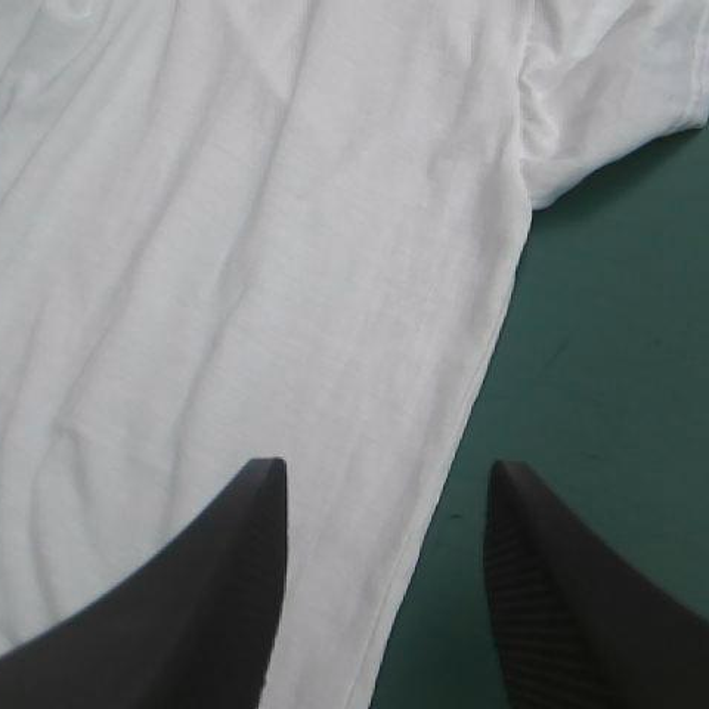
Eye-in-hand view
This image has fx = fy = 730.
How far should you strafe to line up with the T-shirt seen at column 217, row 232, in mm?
left: 76 mm

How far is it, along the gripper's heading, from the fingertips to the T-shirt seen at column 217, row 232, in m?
0.225 m

